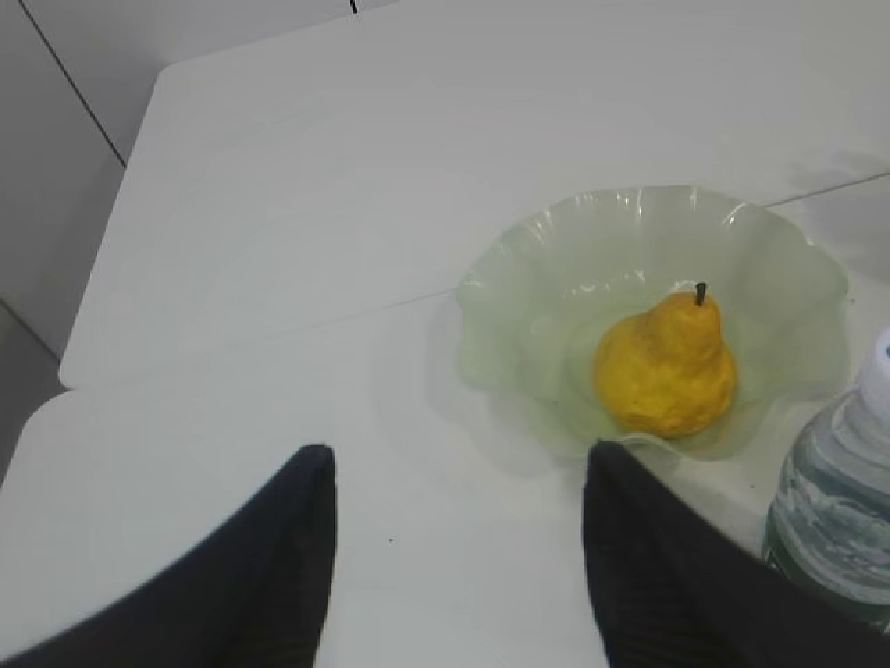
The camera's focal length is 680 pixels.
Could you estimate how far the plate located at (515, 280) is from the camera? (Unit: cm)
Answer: Looks like 45.6 cm.
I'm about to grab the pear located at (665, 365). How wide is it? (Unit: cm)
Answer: 7.1 cm
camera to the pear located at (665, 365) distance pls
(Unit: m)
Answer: About 0.347 m from the camera.
